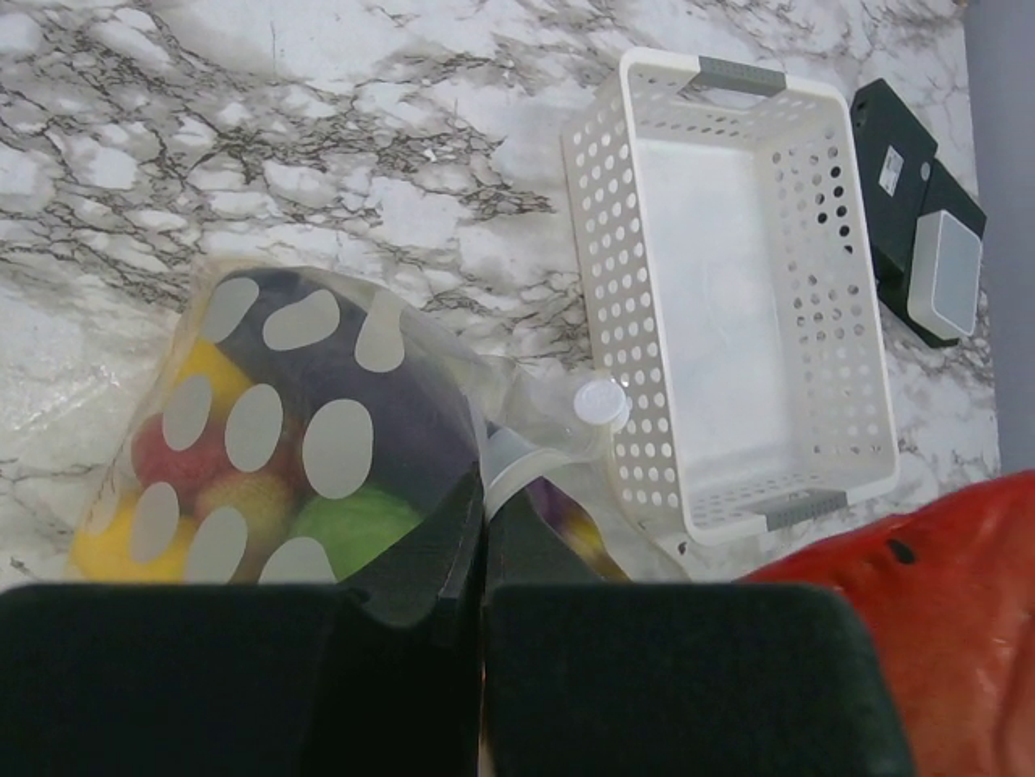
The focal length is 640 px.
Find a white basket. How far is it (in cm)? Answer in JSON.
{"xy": [723, 250], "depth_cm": 50.1}
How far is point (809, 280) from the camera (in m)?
0.499
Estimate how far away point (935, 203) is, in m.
0.609
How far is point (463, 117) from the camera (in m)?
0.406
